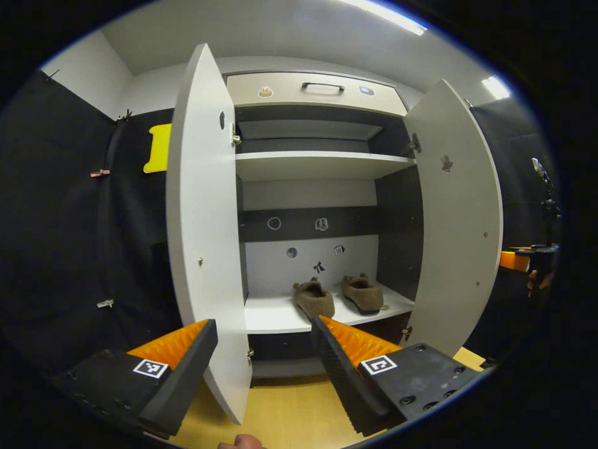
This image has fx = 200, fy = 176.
Seen from the camera, which is farther off, the spot at (273, 235) or the black handle near (322, 85)? The spot at (273, 235).
Depth reading at the spot at (207, 266)? A rough figure will do. 20 cm.
Find the distance between the spot at (269, 292) and the camera. A rough figure will do. 68 cm.
Distance of the black handle near (322, 85) relative to the spot at (329, 207)? A rough figure will do. 47 cm.
Between the spot at (273, 235) and the spot at (207, 266), what's the distance? A rough figure will do. 49 cm.
